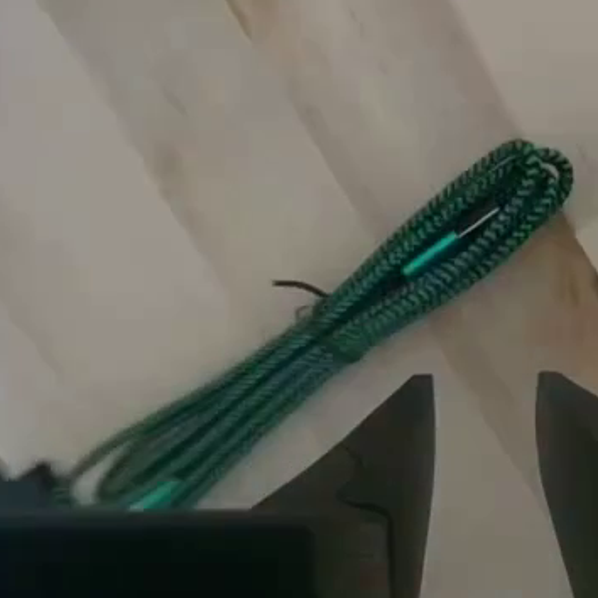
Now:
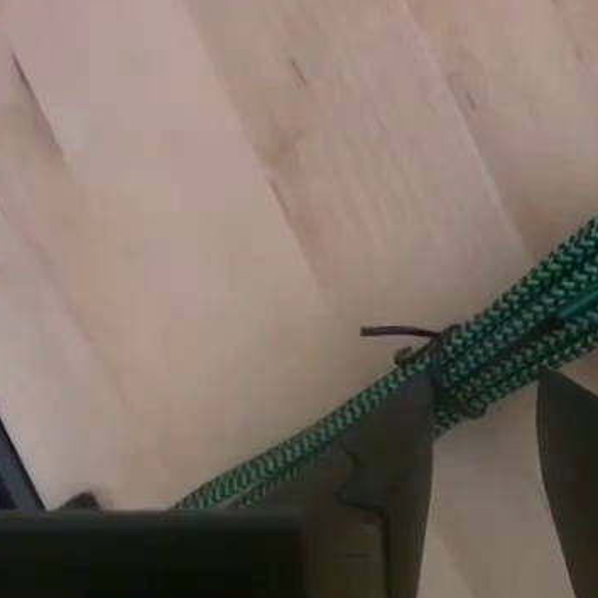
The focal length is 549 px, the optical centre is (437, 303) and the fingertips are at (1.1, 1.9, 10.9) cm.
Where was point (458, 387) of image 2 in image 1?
[340, 338]
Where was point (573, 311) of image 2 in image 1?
[415, 271]
